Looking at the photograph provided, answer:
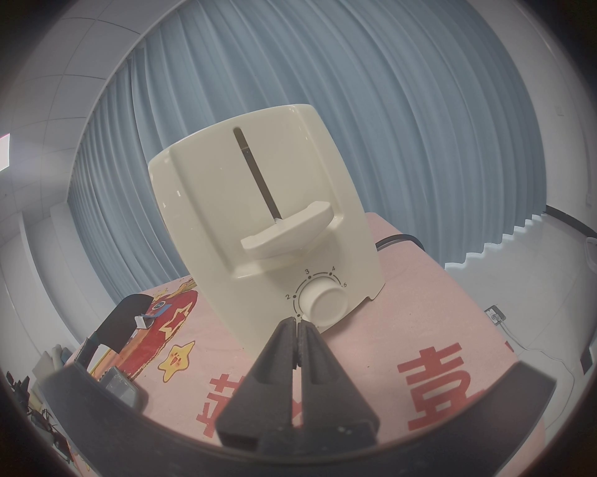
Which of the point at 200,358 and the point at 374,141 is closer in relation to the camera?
the point at 200,358

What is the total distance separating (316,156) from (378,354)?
13.2 cm

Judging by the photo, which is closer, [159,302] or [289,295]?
[289,295]

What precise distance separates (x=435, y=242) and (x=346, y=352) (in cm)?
111.8

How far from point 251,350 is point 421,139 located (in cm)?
104.3

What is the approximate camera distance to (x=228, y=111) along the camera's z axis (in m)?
0.694

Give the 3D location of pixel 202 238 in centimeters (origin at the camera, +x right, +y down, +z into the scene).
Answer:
(-5.0, 0.0, 7.7)

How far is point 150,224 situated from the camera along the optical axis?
39.60 inches

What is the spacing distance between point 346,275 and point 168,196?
0.118 m

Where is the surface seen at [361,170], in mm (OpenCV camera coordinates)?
(317, -340, 737)

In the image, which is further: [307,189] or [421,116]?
[421,116]

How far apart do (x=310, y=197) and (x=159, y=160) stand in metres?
0.088

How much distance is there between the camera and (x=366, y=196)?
78.4 centimetres

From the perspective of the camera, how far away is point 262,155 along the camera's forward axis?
8.3 centimetres

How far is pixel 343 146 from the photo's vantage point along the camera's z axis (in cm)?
72.5

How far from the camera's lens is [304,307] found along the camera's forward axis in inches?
3.58

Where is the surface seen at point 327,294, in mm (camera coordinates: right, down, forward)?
(17, 32, 89)

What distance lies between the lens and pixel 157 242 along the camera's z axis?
3.535 feet

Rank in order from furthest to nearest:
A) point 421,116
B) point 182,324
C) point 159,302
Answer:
point 421,116 → point 159,302 → point 182,324

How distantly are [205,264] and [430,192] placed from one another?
3.466 ft

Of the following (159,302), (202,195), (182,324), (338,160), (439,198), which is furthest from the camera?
(439,198)

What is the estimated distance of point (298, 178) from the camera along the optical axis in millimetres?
90

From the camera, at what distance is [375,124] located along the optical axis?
0.646 metres
